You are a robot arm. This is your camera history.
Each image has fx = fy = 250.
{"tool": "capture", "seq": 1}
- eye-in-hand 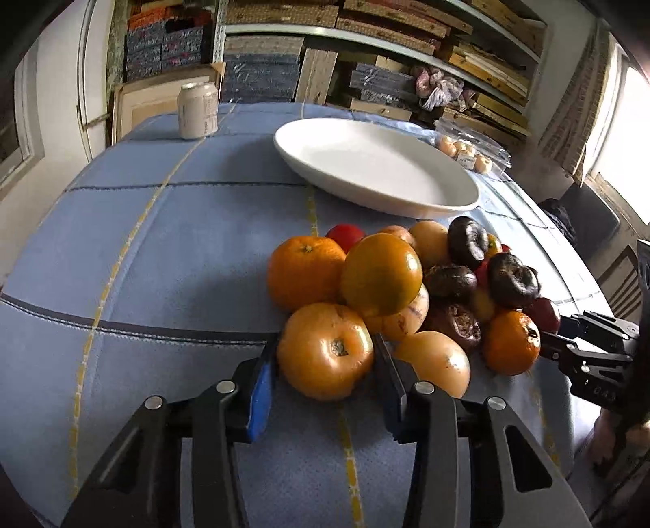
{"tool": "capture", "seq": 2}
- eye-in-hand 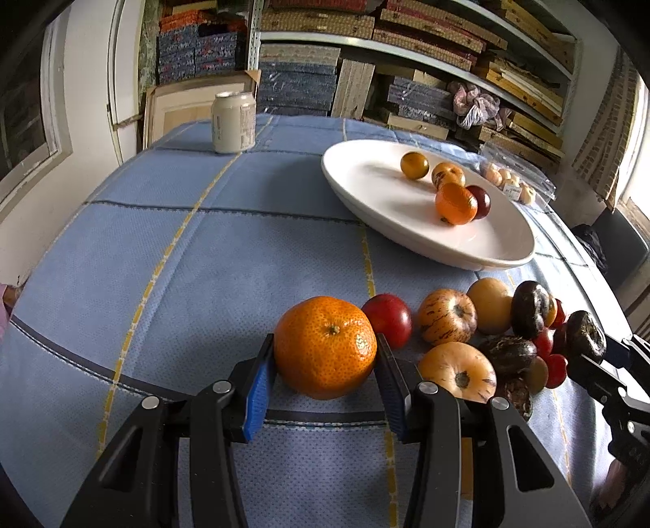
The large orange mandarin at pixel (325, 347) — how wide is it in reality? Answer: About 4.4 cm
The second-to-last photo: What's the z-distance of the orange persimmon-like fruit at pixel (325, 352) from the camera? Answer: About 10.0 cm
